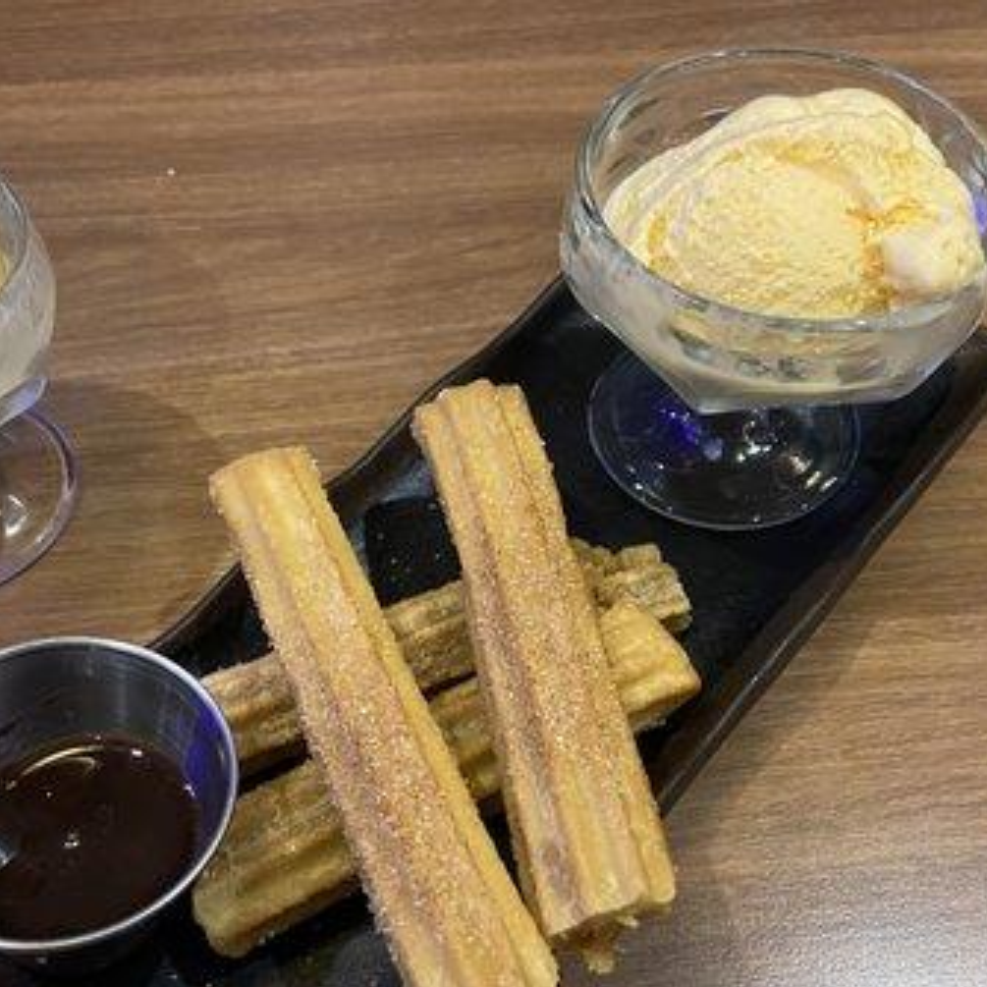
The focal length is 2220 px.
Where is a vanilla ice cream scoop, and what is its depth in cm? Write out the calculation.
Location: (802, 210)
Endpoints: (605, 204), (970, 213)
Span in the image = sqrt((970 - 605)^2 + (213 - 204)^2) = 365 px
Real span ≈ 7.7 cm
Depth = focal length * real span / span in the image = 2220 * 7.7 / 365 = 46.8 cm
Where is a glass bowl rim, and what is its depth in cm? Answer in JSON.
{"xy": [764, 319], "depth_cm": 44.8}
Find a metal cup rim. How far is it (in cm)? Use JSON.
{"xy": [72, 938], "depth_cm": 40.4}
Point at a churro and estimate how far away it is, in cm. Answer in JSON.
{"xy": [387, 761], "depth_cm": 42.7}
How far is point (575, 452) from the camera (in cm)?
52.2
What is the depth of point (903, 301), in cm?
46.3
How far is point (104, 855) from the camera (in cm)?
42.2
